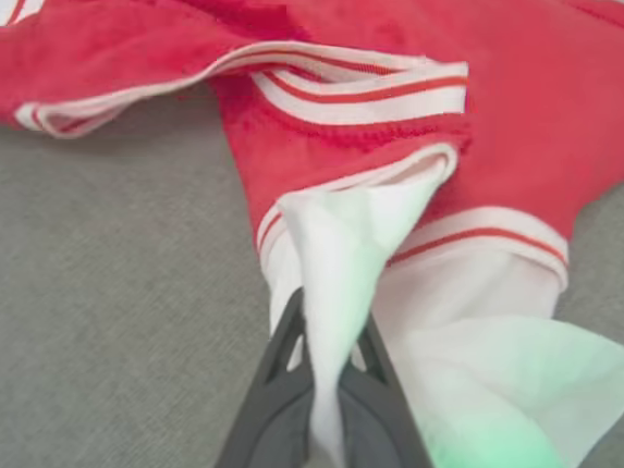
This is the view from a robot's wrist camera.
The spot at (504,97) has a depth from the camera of 8.9 inches.
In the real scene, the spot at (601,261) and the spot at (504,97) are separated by 3.1 inches, point to point.
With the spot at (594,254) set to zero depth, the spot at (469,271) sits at -1.4 inches.
